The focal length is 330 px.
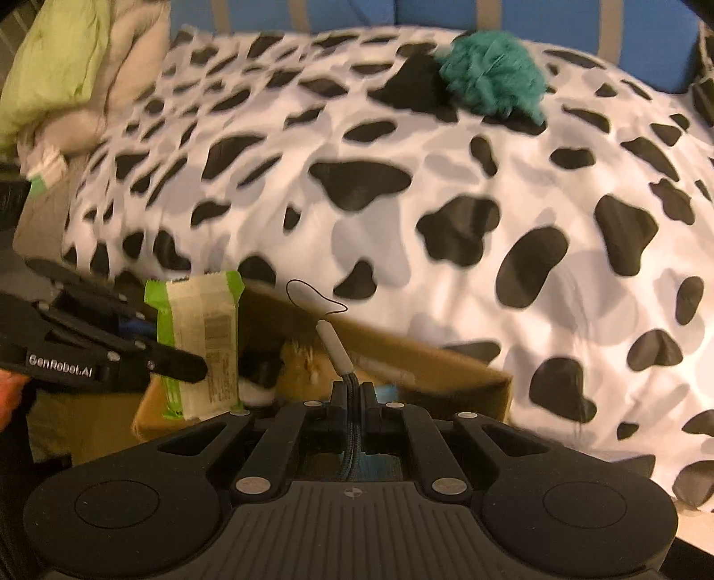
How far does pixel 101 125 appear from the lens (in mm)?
524

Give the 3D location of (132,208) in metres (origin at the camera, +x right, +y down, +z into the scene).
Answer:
(-0.325, -0.152, 0.400)

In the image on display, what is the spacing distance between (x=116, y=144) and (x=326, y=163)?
517 millimetres

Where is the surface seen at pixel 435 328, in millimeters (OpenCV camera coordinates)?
(63, 13, 254)

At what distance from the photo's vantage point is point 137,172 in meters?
0.428

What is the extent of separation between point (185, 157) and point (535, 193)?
1.396 feet

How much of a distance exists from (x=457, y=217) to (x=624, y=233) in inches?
6.10

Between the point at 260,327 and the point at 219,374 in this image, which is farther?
the point at 260,327

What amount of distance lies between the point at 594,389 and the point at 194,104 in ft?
2.448

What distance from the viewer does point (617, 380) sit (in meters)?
0.195

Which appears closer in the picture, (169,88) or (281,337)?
(281,337)

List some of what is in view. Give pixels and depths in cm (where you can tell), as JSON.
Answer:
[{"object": "dark braided cord", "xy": [350, 428]}, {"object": "blue striped cushion", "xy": [535, 17]}, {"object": "spotted blanket", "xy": [446, 188], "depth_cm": 27.6}, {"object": "pale plug", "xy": [332, 348]}]

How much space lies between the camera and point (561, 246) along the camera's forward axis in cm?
22.6

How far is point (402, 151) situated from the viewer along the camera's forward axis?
312 millimetres

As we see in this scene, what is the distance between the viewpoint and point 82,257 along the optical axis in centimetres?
46.7

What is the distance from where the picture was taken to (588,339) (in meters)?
0.203

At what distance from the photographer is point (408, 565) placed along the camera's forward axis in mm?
39

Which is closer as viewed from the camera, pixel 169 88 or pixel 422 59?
pixel 422 59
